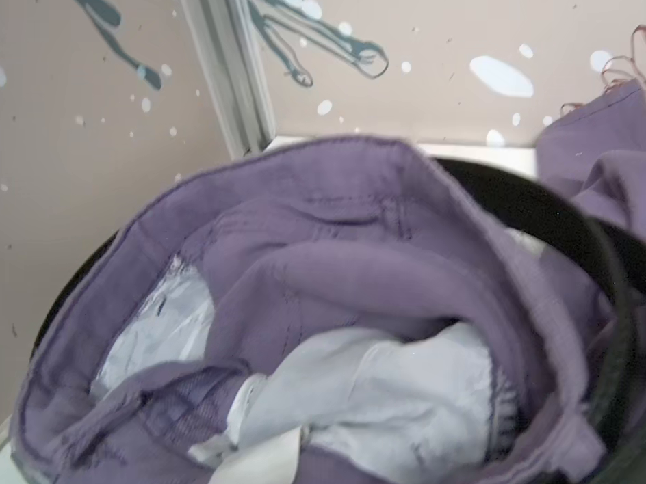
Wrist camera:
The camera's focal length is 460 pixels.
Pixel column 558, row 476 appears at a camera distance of 109 millimetres.
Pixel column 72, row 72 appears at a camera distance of 373 millimetres.
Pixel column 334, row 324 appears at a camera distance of 198 millimetres.
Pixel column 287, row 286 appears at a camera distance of 209 millimetres.
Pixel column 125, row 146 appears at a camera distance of 419 millimetres.
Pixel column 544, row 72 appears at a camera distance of 406 millimetres.
